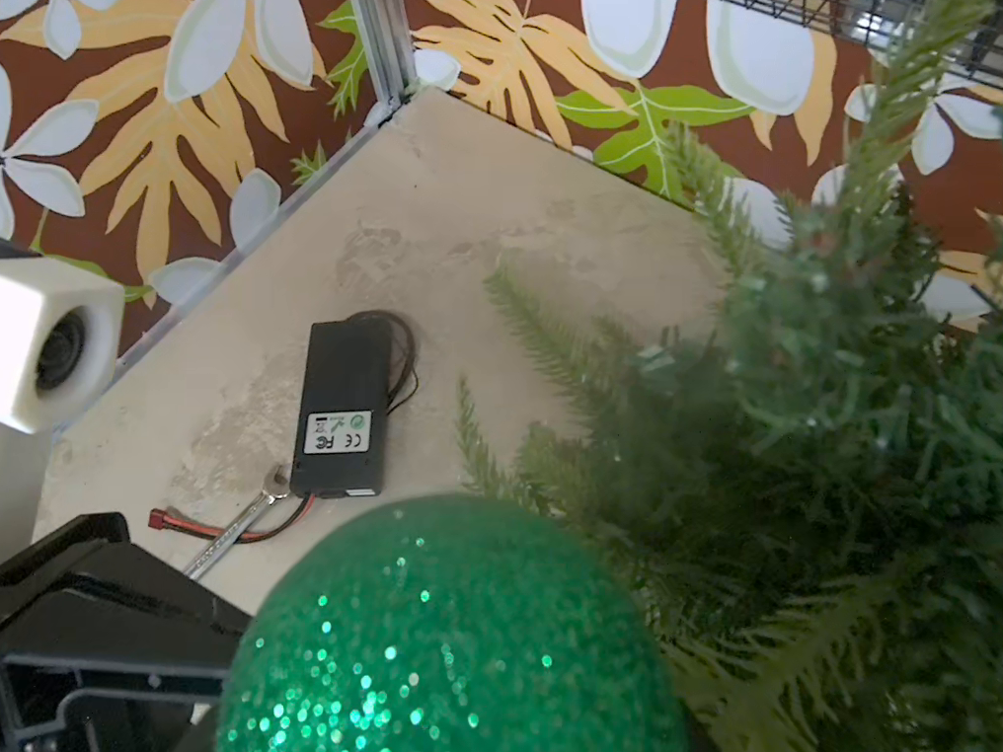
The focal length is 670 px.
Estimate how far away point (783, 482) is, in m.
0.14
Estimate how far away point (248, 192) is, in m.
0.69
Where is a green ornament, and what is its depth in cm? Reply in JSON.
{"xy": [455, 750], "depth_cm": 6.3}
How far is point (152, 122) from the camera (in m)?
0.57
